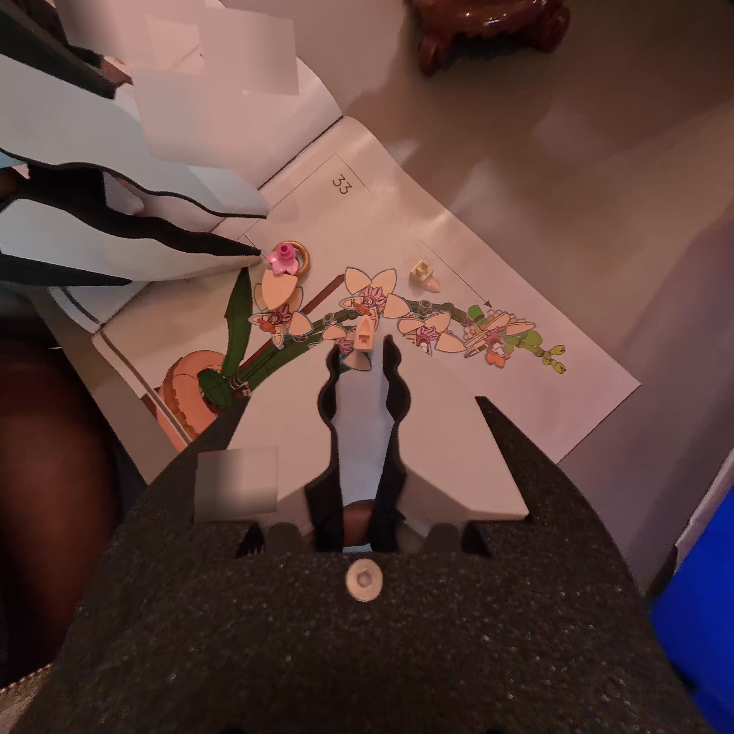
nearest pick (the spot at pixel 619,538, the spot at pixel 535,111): The spot at pixel 619,538
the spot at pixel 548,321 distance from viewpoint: 0.14m
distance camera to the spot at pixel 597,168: 0.15m
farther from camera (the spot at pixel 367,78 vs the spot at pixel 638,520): The spot at pixel 367,78
